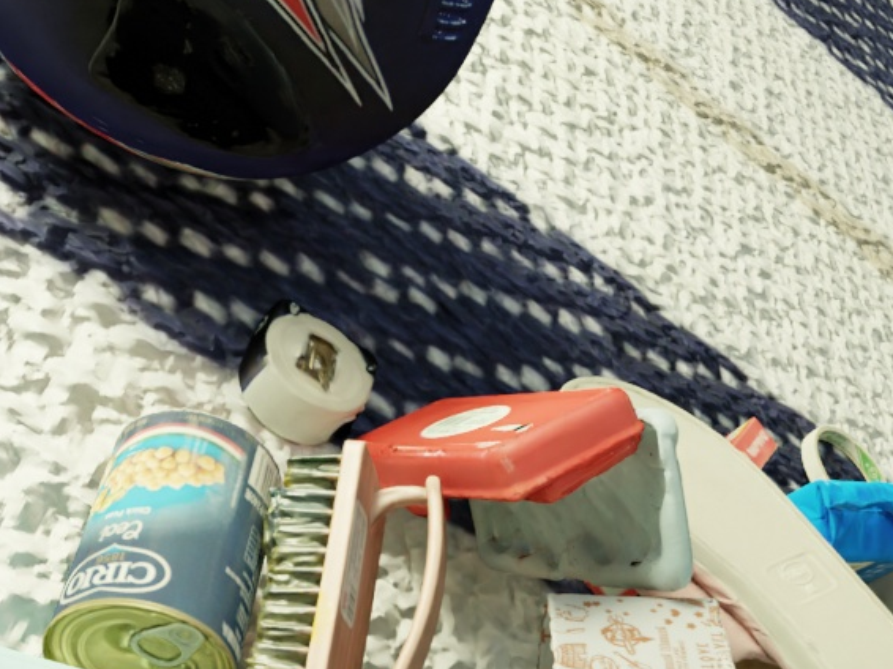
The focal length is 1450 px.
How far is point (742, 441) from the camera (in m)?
0.85
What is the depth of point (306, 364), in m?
0.73
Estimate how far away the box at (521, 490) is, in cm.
68.4
